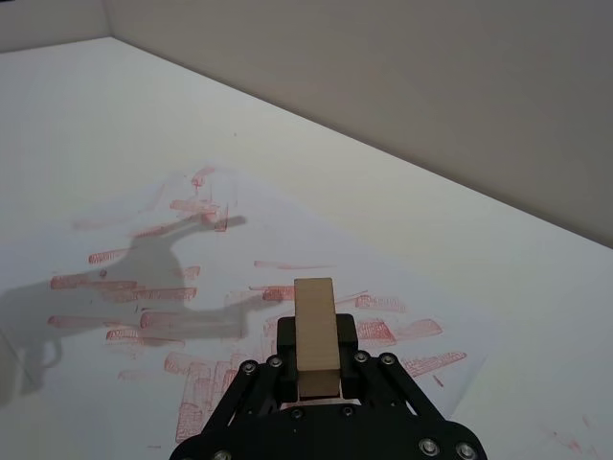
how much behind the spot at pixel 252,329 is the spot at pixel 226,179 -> 11.8 centimetres.
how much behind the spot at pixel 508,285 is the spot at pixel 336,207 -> 5.6 centimetres.
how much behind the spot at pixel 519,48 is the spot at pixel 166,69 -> 25.7 centimetres.
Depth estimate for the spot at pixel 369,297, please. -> 25.0 centimetres.
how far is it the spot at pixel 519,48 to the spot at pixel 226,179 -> 26.8 centimetres.
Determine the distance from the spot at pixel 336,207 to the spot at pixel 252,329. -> 13.8 centimetres.
